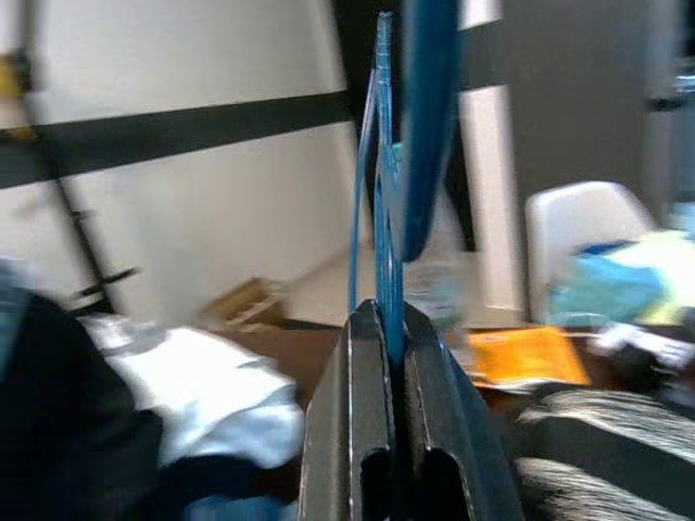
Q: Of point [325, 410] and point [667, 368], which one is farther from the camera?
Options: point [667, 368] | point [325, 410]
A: point [667, 368]
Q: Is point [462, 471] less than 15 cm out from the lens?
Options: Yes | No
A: Yes
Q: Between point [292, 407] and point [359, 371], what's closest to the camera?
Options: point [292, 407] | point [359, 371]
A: point [359, 371]
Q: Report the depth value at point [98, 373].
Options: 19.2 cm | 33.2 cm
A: 33.2 cm
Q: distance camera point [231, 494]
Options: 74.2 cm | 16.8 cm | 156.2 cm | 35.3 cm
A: 35.3 cm
